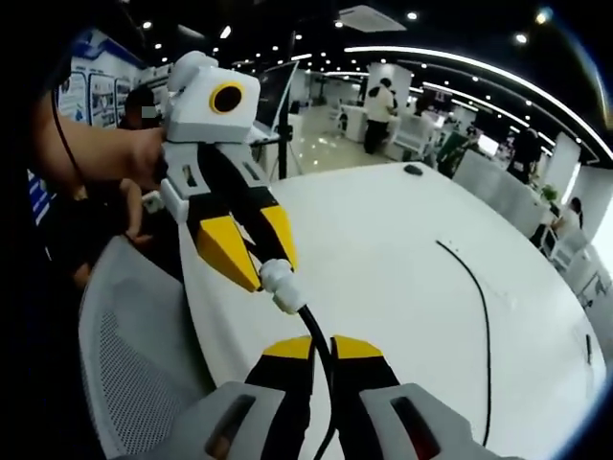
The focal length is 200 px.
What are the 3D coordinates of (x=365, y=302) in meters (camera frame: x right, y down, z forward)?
(0.085, 0.108, 0.327)

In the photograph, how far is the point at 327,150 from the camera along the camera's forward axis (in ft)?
10.999

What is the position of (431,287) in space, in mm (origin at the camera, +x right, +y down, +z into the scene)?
(237, 99, 359)

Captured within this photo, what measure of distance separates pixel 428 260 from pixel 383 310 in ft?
0.630

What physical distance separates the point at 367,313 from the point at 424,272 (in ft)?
0.575

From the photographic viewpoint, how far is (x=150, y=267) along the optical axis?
0.816 ft

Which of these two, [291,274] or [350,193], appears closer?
[291,274]

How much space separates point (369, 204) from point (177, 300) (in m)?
0.528

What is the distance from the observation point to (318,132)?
420.8 centimetres

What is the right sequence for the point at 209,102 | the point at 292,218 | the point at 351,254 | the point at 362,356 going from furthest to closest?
the point at 292,218 → the point at 351,254 → the point at 209,102 → the point at 362,356

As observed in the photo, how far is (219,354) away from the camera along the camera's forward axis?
232 millimetres

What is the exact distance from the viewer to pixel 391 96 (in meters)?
2.641

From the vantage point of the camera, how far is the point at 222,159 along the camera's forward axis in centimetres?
14.0

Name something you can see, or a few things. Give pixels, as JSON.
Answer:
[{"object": "thin black cable", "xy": [313, 335]}]

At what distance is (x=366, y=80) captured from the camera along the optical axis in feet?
14.444

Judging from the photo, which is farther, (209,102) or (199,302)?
(199,302)

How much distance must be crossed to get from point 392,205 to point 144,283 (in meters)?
0.633

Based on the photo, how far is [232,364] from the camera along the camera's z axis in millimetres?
224
